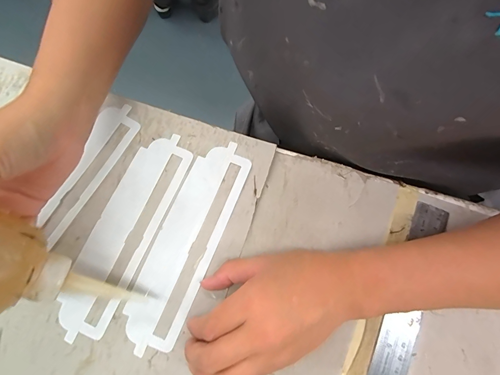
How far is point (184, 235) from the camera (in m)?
0.254
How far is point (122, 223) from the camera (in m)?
0.257
